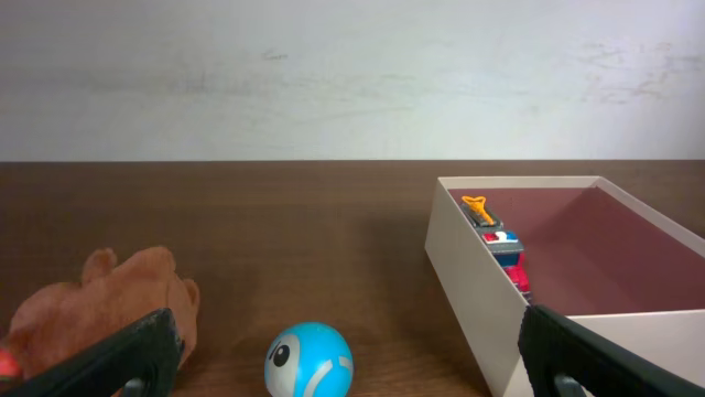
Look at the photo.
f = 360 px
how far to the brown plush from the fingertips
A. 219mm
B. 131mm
A
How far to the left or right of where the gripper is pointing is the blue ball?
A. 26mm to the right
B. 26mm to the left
B
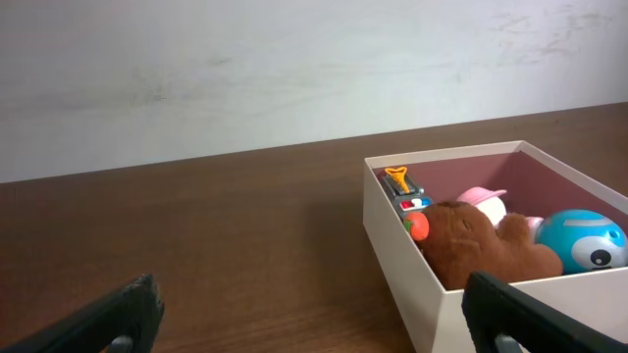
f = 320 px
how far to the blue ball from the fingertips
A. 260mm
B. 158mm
A
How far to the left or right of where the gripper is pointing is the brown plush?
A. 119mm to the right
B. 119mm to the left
A
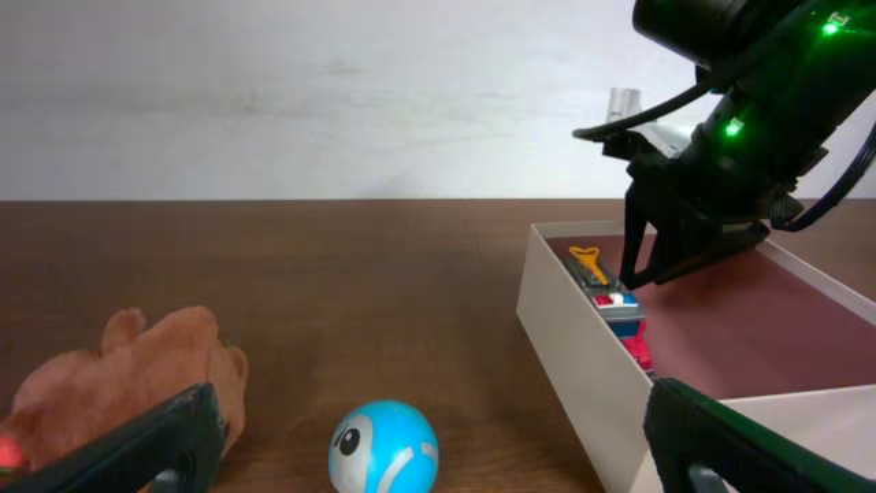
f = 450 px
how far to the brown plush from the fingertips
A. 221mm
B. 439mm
A
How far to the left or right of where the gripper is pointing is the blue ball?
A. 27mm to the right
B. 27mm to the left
B
